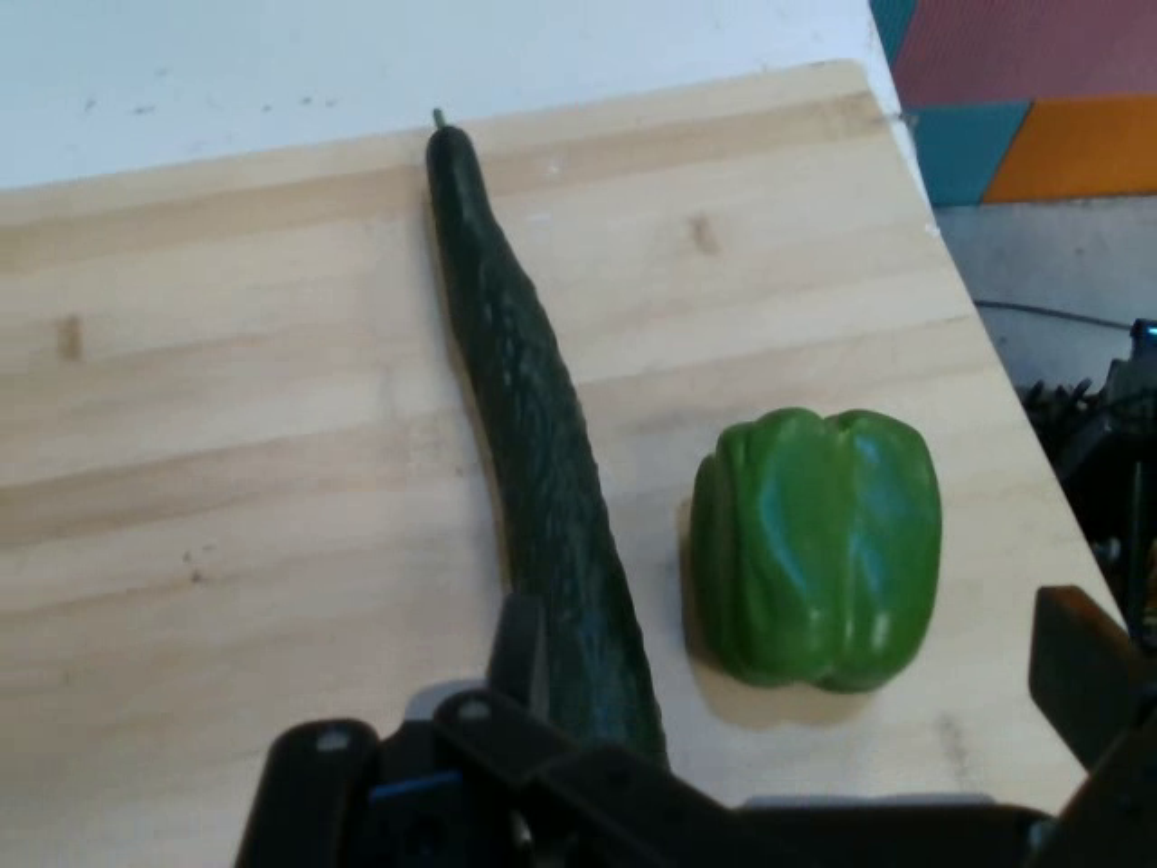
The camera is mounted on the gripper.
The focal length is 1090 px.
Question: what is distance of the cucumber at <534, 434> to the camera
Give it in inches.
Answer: 14.3 inches

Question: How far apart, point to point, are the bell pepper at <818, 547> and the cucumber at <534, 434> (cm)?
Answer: 10.1 centimetres

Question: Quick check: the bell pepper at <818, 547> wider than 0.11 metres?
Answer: no

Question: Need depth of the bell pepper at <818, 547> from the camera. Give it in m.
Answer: 0.322 metres

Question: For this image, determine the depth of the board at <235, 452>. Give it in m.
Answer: 0.396 metres

